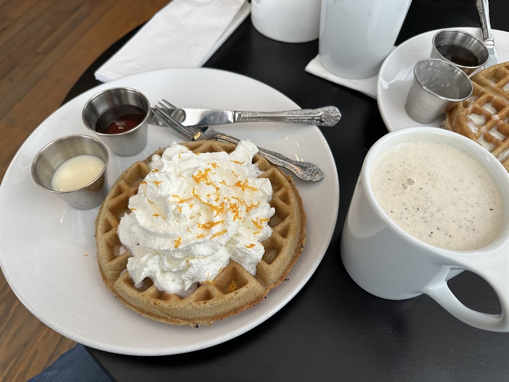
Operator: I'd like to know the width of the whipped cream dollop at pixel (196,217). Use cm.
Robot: 12.4 cm
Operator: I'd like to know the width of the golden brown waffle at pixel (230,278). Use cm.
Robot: 17.0 cm
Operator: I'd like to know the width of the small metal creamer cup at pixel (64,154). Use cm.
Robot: 6.5 cm
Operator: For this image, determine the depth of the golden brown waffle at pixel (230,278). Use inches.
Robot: 16.0 in
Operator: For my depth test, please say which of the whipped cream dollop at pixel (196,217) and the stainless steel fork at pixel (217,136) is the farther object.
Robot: the stainless steel fork
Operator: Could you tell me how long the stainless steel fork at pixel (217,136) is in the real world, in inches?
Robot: 7.1 in
